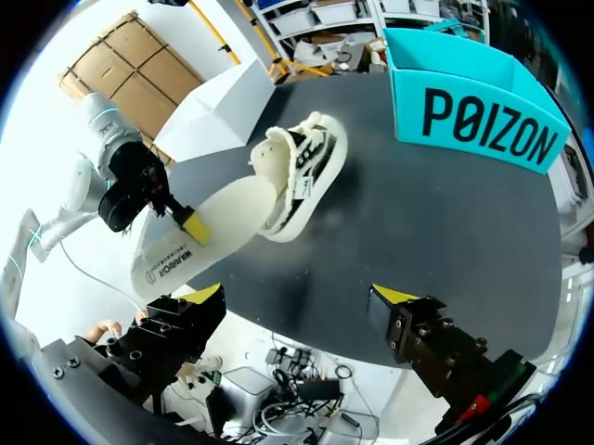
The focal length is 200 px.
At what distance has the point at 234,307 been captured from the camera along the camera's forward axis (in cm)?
32.1

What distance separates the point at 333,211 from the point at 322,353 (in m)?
0.792

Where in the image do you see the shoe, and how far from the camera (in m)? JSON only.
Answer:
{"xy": [302, 171], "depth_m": 0.278}

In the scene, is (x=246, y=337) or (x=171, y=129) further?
(x=246, y=337)

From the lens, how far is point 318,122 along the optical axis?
0.311 metres

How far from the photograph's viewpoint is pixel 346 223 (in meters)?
0.300

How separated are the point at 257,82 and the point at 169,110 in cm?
109.1

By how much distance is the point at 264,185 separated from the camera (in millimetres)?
285

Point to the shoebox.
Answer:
(483, 130)

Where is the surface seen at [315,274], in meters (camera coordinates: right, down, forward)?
(0.025, 0.083, 0.288)

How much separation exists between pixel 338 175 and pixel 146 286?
1.132ft

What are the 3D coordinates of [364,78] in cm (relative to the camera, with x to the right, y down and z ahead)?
(18.8, -40.7, 43.0)

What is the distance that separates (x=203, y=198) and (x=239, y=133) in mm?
198

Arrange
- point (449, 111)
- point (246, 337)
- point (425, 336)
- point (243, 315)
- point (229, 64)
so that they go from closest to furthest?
point (425, 336) → point (449, 111) → point (243, 315) → point (246, 337) → point (229, 64)

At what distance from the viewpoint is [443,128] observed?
235 mm

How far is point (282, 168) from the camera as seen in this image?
1.083 feet

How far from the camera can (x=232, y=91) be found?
0.406 metres

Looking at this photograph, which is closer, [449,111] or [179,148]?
[449,111]

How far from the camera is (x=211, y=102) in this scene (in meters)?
0.669
